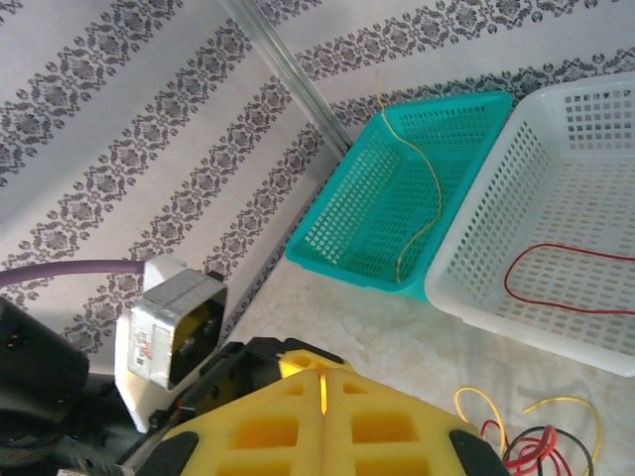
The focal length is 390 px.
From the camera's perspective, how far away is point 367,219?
2.353 ft

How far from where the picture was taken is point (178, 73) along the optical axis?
701 mm

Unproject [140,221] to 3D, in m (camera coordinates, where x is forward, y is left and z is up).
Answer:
(0.699, 0.319, 0.037)

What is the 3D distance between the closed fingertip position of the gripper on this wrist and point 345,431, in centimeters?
2.9

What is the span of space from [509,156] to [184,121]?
0.554 m

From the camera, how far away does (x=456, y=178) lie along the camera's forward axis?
2.146ft

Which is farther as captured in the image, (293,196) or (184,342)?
(293,196)

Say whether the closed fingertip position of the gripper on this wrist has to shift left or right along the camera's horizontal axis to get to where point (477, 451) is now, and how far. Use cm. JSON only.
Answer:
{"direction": "right", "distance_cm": 2.3}

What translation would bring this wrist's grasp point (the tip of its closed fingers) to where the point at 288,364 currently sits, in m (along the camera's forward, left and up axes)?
(0.126, 0.017, -0.033)

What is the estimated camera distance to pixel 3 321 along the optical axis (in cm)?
18.3

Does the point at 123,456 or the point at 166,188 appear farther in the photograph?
the point at 166,188

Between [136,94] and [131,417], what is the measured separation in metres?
0.611

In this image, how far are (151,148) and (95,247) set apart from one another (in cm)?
19.7

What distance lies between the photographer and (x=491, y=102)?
1.888 feet

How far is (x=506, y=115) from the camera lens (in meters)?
0.534

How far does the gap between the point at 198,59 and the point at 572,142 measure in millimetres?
636

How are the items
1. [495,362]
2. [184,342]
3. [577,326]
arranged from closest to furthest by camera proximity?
[184,342], [577,326], [495,362]

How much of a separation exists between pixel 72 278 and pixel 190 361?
577 mm

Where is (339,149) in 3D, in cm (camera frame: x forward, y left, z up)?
(96.3, -5.4, 22.9)

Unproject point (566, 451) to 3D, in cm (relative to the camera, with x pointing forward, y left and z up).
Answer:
(36.8, -23.7, -20.0)

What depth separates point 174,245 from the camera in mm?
747

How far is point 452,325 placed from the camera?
1.675 ft

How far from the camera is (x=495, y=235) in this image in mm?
497

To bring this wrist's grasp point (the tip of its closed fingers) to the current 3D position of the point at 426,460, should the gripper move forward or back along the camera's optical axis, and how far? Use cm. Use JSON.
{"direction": "back", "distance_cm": 3.6}

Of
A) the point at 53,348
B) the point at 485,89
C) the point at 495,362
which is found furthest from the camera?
the point at 485,89

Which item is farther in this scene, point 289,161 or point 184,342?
point 289,161

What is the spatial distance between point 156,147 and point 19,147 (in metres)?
0.200
